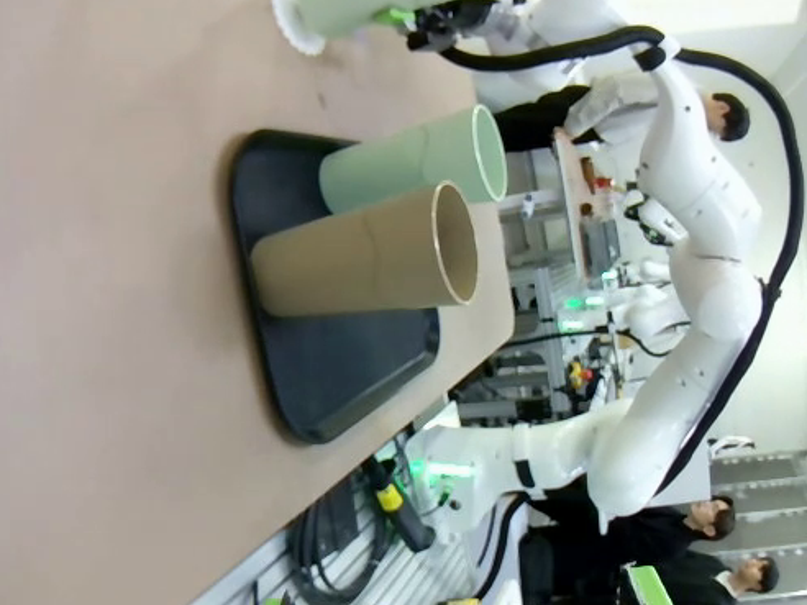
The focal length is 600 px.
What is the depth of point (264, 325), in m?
0.435
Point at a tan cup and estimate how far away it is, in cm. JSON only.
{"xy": [399, 254], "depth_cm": 37.5}
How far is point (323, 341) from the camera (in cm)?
52.3
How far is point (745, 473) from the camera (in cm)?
478.7
